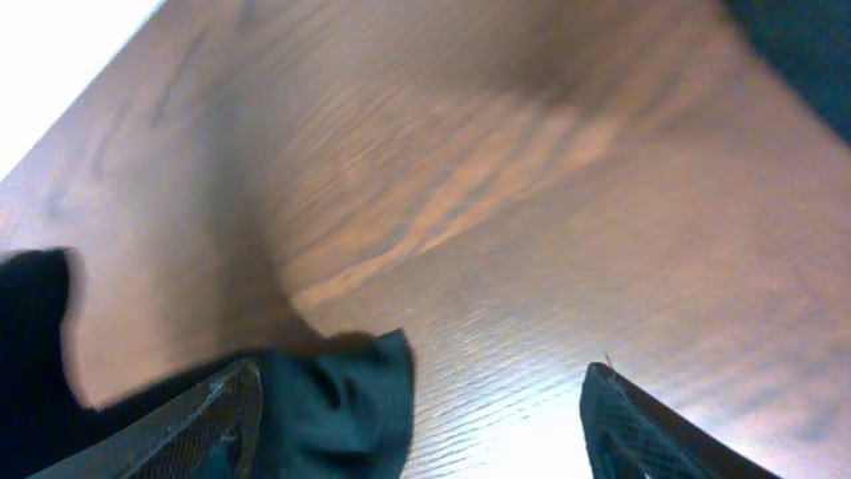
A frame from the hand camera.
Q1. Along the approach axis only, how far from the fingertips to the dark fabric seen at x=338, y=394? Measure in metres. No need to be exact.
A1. I'd say 0.17 m.

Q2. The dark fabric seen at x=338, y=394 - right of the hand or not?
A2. nope

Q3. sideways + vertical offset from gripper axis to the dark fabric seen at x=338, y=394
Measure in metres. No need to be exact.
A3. It's 0.06 m left and 0.16 m down in the gripper's frame.

